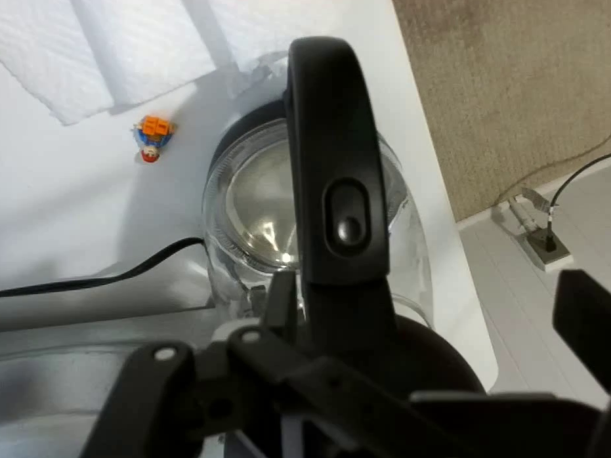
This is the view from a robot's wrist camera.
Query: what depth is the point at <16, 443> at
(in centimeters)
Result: Relative to the camera, the point at <16, 443> sits at a depth of 34.7 centimeters.
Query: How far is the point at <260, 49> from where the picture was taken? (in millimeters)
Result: The camera sees the point at <260, 49> at a depth of 325 millimeters.
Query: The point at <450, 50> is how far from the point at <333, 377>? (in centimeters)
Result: A straight line from the point at <333, 377> to the point at <450, 50> would be 124.8 centimeters long.
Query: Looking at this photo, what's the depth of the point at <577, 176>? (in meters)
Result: The z-distance from the camera to the point at <577, 176> is 1.500 meters.
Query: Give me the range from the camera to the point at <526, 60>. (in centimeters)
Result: The distance from the camera to the point at <526, 60> is 122.8 centimeters.
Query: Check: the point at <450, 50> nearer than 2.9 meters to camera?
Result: Yes.
